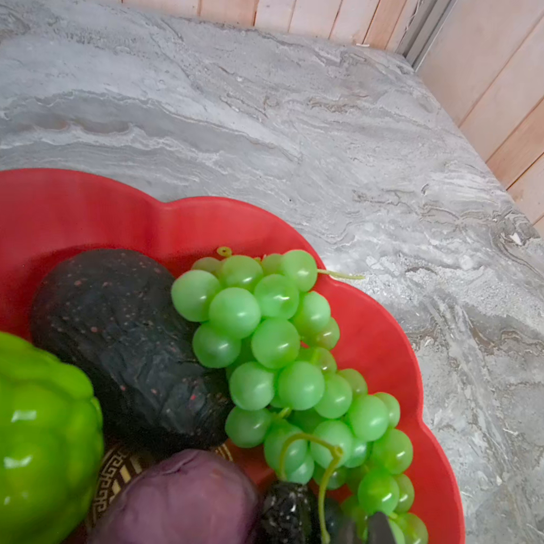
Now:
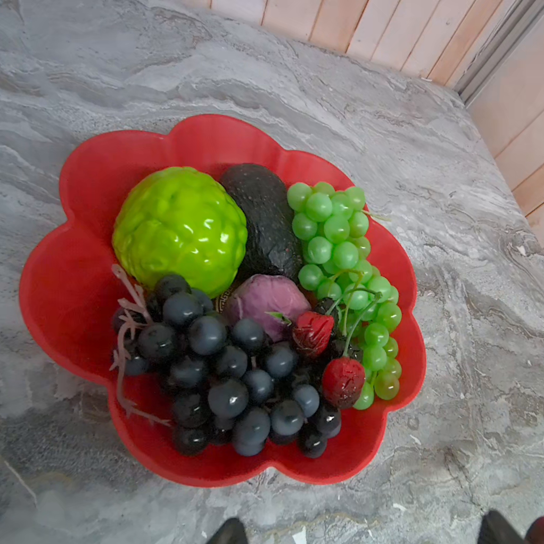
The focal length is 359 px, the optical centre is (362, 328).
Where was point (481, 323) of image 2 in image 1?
[497, 358]
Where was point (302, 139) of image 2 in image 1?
[207, 163]
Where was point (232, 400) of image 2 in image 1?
out of view
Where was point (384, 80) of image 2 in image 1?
[310, 54]
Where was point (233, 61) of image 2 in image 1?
[74, 61]
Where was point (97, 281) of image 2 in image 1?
out of view
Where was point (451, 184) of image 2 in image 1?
[420, 177]
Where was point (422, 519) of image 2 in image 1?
out of view
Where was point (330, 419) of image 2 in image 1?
out of view
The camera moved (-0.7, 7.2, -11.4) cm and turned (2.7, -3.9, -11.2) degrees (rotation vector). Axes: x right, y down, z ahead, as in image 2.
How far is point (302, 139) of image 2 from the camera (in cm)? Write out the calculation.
Same point in image 1: (207, 163)
Lens distortion: small, but non-square pixels can throw off triangulation
Estimated depth ≈ 38.5 cm
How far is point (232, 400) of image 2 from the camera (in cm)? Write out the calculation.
Same point in image 1: out of view, so can't triangulate
Estimated depth ≈ 17.4 cm
